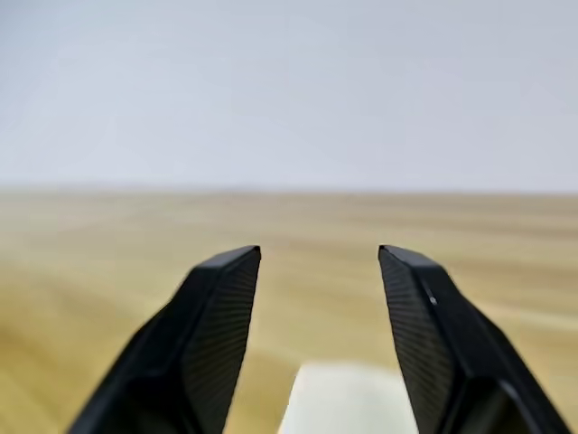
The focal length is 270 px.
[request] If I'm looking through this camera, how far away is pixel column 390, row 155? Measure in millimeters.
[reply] 519 millimeters, roughly.
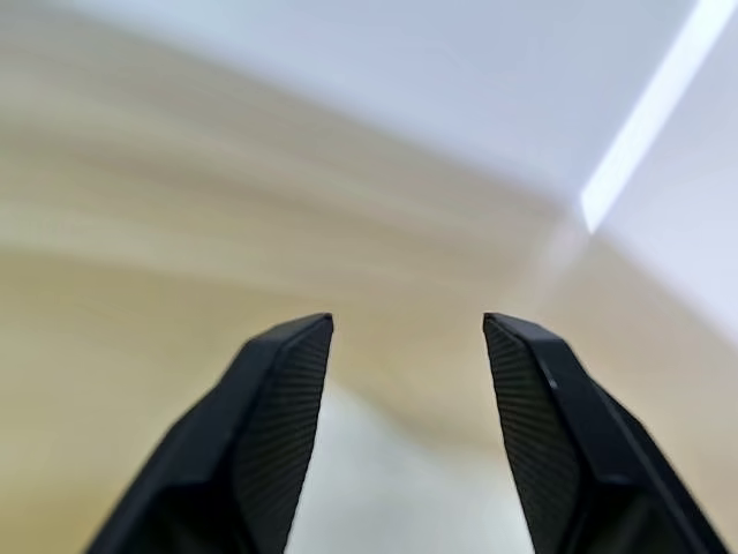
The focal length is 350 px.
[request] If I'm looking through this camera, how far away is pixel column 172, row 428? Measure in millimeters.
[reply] 62 millimeters, roughly.
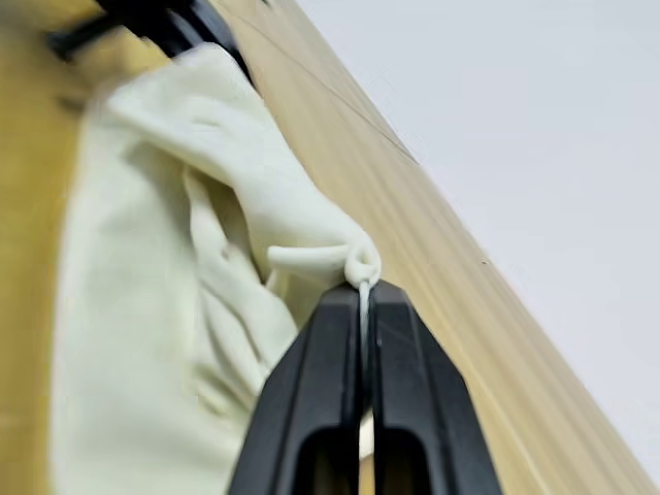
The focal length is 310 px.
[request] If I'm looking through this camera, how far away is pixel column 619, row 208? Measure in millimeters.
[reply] 482 millimeters, roughly.
